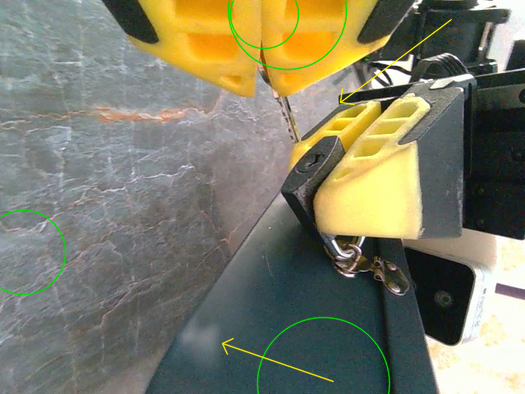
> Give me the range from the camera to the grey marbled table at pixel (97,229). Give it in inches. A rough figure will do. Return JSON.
{"answer_in": 5}
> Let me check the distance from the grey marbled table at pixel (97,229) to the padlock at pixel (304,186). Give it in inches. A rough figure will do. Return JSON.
{"answer_in": 4}
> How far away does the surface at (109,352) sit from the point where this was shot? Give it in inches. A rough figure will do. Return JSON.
{"answer_in": 6}
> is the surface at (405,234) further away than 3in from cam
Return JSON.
{"answer": true}
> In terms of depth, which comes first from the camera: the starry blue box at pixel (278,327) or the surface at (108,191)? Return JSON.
{"answer": "starry blue box at pixel (278,327)"}
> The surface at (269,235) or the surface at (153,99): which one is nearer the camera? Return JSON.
{"answer": "surface at (269,235)"}
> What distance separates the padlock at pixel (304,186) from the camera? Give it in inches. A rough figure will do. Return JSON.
{"answer_in": 4}
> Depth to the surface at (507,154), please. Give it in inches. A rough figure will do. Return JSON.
{"answer_in": 5}
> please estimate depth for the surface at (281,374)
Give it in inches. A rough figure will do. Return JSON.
{"answer_in": 3}
